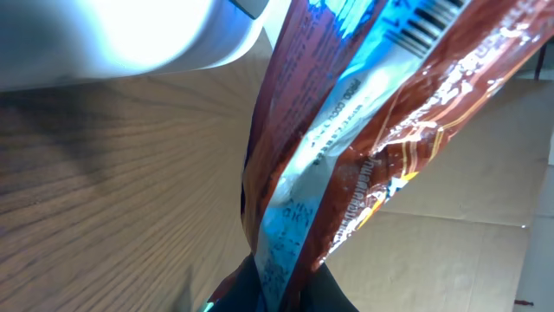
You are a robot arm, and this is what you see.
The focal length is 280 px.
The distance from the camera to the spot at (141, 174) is 149 millimeters.
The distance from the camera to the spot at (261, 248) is 67 millimeters.
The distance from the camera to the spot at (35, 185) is 87 millimeters.
